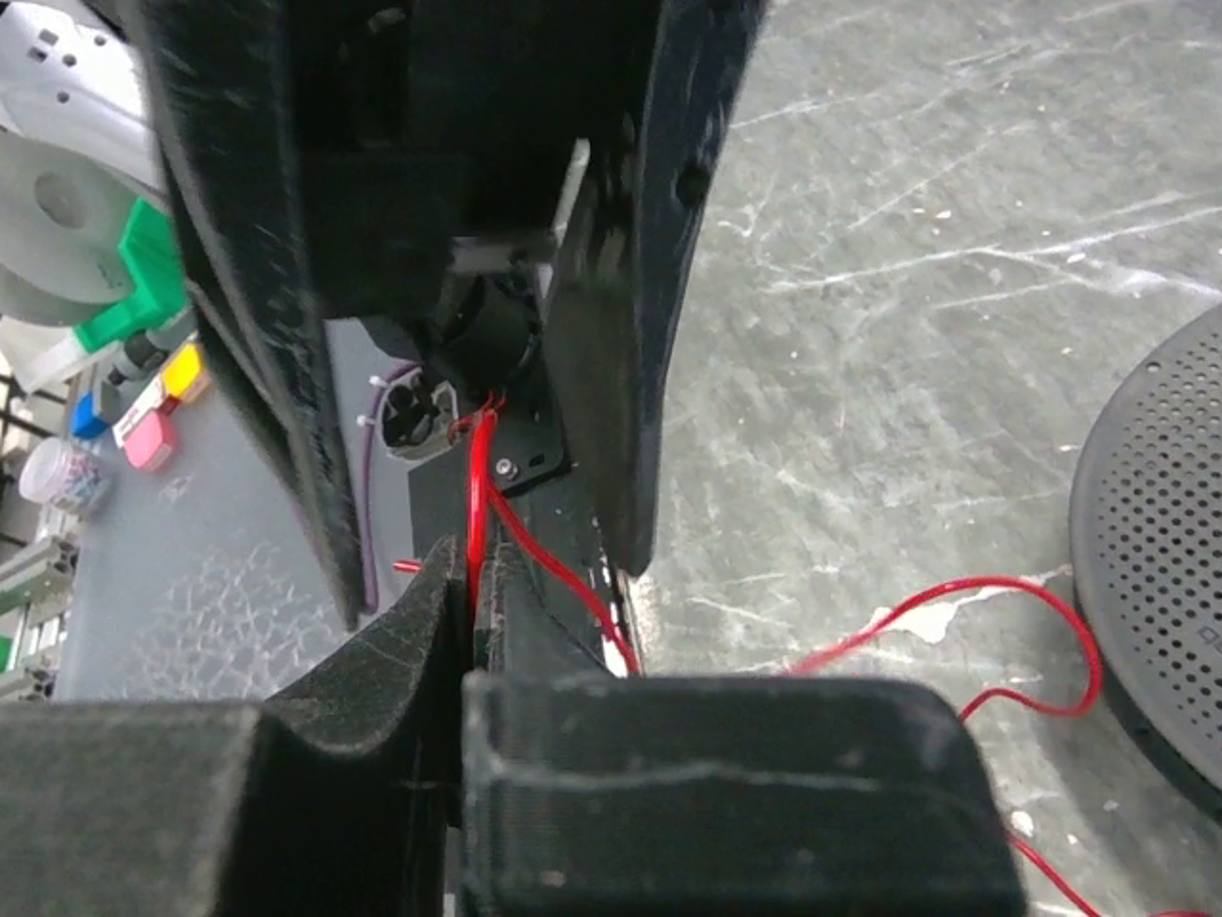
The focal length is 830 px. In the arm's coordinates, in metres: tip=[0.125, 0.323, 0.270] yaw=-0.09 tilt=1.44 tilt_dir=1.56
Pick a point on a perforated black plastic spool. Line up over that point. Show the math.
Perforated black plastic spool: pixel (1190, 497)
Spot straight below the gripper: (829, 781)
Offset right in the picture ≈ 0.141 m
Offset up in the picture ≈ 0.061 m
Picture right, in the arm's axes = (cos(yaw), sin(yaw)) = (cos(-0.09), sin(-0.09)) = (0.996, -0.090)
Picture up, in the arm's axes = (-sin(yaw), cos(yaw)) = (0.090, 0.996)
Move = offset right · picture right + offset up · picture up = 0.141 · (0.996, -0.090) + 0.061 · (0.090, 0.996) = (0.146, 0.048) m
New position = tip + move = (0.125, 0.323) + (0.146, 0.048) = (0.271, 0.371) m
Length of the move = √(0.146² + 0.048²) = 0.154 m
Lined up before moving (within 0.02 m)? 0.154 ≥ 0.02, so no
